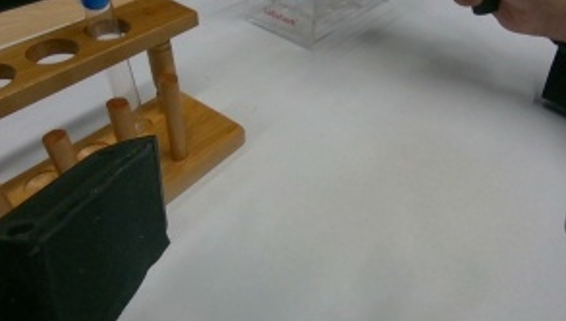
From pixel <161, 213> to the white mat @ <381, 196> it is 0.195 m.
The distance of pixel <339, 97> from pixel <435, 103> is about 0.080 m.
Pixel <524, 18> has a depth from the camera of 0.286 m.
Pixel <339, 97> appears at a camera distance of 0.332 m.
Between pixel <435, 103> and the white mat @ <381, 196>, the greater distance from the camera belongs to pixel <435, 103>.
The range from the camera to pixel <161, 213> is 0.088 m.
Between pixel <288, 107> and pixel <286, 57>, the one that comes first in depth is pixel <288, 107>.
